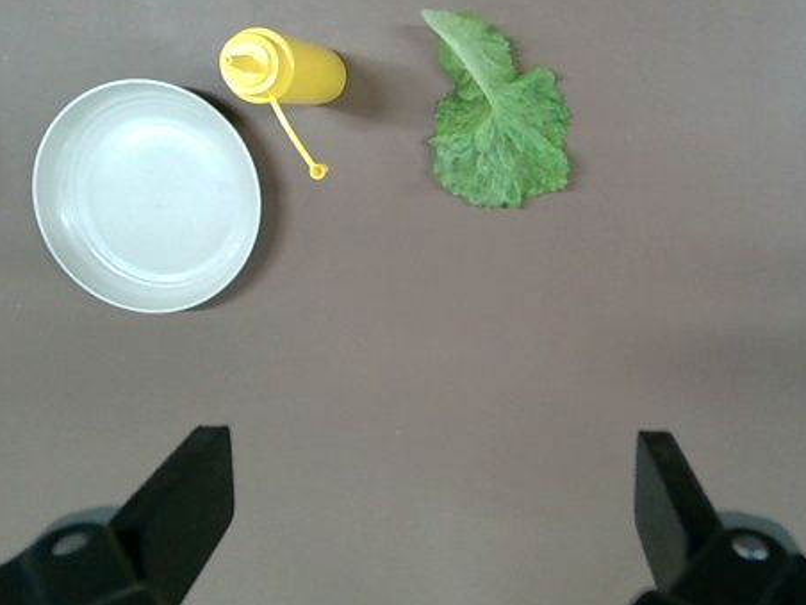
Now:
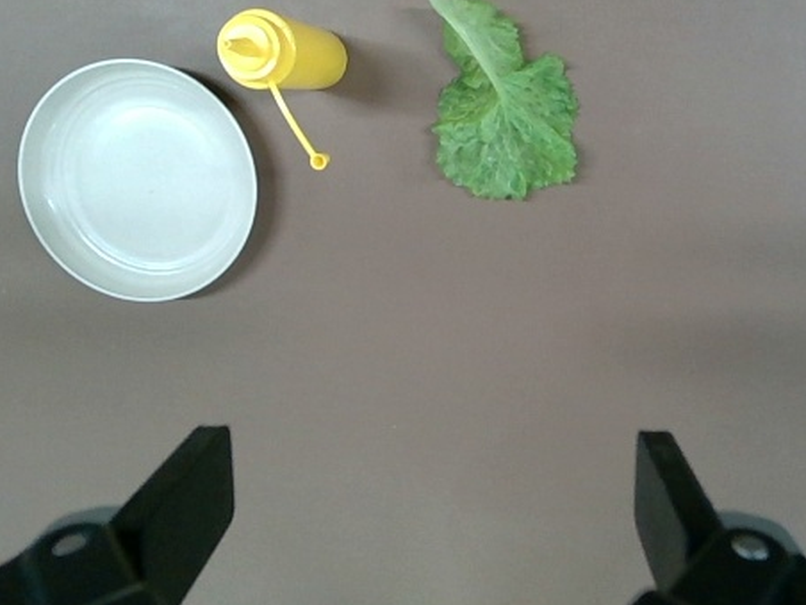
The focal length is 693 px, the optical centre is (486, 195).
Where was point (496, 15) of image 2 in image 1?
[488, 29]
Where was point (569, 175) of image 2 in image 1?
[562, 183]
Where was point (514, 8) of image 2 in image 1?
[505, 22]
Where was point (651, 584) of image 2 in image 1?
on the gripper
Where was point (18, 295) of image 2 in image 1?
[33, 309]
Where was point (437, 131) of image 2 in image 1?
[434, 142]
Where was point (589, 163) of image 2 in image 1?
[581, 170]
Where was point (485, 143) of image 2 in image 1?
[480, 153]
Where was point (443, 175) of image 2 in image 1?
[440, 185]
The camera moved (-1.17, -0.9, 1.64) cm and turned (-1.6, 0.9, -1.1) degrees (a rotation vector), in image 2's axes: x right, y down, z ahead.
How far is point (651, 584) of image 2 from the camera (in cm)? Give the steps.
Same point in image 1: it moves with the camera, so can't triangulate
Estimated depth ≈ 60.8 cm
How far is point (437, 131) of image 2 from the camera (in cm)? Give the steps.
Same point in image 1: (434, 142)
Lens distortion: small
Corrected for the turn = (434, 142) rotated by (1.6, -0.9, 1.1) degrees = (424, 121)
Parallax in x = 424 − 437 = -13 px
Pixels from centre = 424 − 486 = -62 px
Depth = (focal length × move right − pixels from centre × move ahead) ÷ parallax = (693 × (-1.17) − (-62) × 1.64) ÷ (-13) = (-810.81 − (-101.68)) ÷ (-13) = -709.13 ÷ (-13) = 54.5 cm
